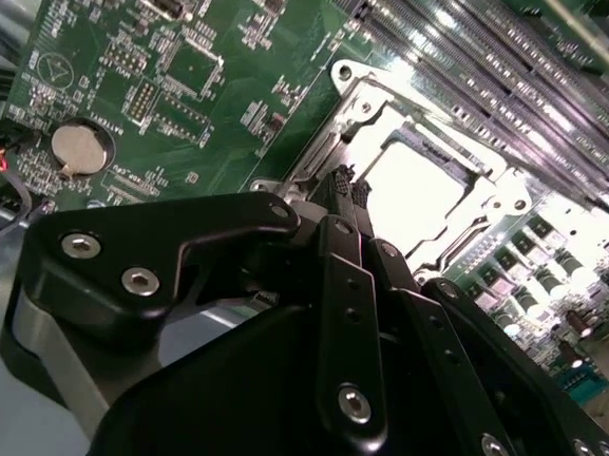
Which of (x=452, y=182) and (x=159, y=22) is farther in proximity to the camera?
(x=452, y=182)

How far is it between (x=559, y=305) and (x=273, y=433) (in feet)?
0.635

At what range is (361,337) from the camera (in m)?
0.079

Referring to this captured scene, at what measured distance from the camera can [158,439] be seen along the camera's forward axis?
5.6cm

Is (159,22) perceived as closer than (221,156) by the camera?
Yes

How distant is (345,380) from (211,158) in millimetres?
118

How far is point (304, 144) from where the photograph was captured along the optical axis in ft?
0.531

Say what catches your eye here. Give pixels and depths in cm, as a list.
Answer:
- cpu cover (364, 105): 14.9 cm

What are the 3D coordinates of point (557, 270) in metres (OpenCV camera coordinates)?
(0.119, 0.020, 0.194)

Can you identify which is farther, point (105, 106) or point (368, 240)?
point (105, 106)

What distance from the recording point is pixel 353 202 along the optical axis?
5.81 inches

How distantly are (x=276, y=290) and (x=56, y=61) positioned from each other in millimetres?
114

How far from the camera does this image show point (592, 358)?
0.209 meters

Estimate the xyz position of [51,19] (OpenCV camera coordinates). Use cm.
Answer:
(-8.5, -7.0, 13.9)

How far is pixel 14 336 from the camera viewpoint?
0.079m

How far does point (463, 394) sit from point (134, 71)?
0.471ft

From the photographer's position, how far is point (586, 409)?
222 millimetres

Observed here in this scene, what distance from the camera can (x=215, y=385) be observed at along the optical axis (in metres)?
0.067
